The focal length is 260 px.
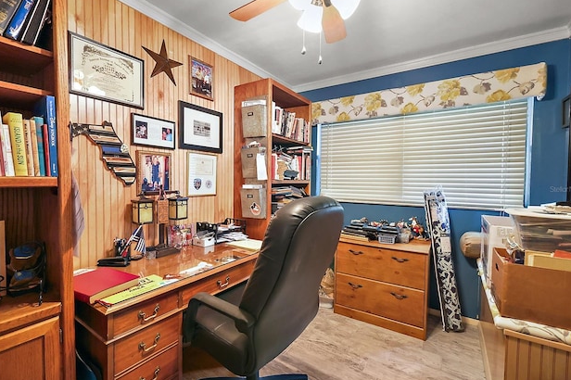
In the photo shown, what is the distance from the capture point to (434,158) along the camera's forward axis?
2.53 meters

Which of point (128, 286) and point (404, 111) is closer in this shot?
point (128, 286)

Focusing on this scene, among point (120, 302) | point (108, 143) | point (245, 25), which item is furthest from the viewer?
point (245, 25)

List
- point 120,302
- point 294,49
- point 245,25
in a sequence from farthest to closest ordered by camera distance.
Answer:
point 294,49 → point 245,25 → point 120,302

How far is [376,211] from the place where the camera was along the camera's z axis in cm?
284

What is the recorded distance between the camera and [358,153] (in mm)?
2956

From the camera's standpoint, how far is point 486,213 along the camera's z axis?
231 centimetres

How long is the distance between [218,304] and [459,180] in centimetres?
240

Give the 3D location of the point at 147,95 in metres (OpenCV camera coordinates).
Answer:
(-0.96, -0.65, 1.79)

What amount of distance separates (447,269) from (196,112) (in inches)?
99.3

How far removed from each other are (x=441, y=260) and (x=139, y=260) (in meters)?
2.38

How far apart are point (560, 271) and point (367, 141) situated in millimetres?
2084

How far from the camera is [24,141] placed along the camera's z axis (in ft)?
3.21

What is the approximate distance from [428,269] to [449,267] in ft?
0.98

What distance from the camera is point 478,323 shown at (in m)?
2.22

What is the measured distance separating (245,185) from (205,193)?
36cm

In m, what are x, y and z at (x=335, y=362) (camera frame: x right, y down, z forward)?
(0.35, 1.23, 1.83)

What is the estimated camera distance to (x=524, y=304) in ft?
3.56

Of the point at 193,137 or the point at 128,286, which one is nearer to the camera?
the point at 128,286

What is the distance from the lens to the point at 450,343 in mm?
2068

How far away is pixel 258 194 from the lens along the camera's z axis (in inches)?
90.9

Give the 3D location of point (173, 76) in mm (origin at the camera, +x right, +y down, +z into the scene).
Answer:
(-844, -859, 1948)

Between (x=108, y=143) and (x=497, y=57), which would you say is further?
(x=497, y=57)
